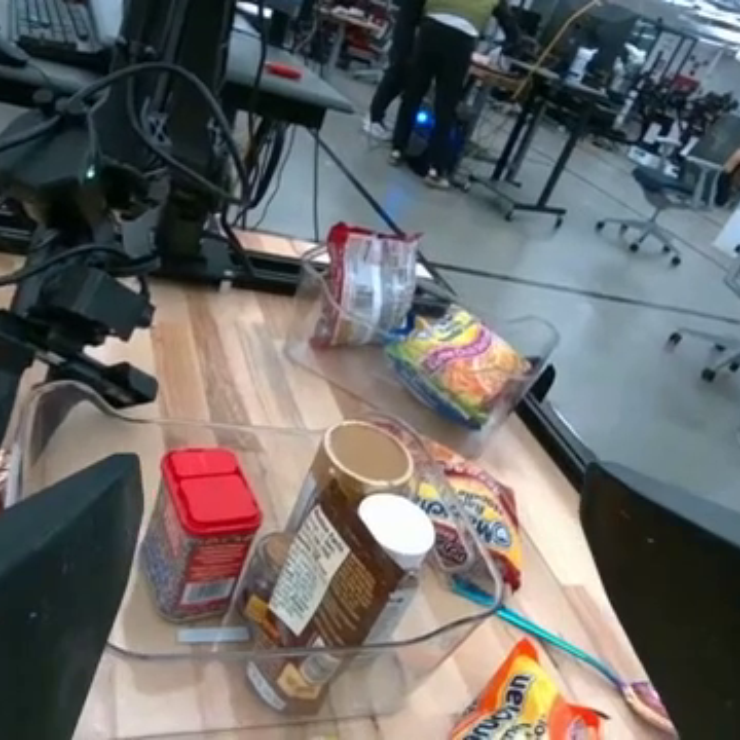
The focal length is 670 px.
Operator: With the camera turned upside down around its lens axis, which side of the white cap at (399, 529) would the red-lidded jar at (204, 523) be on, left or right?
Robot: right
Operator: After mirroring the image left-to-right, would the red-lidded jar at (204, 523) sit to the right or left of the white cap at (399, 529)?
Robot: right
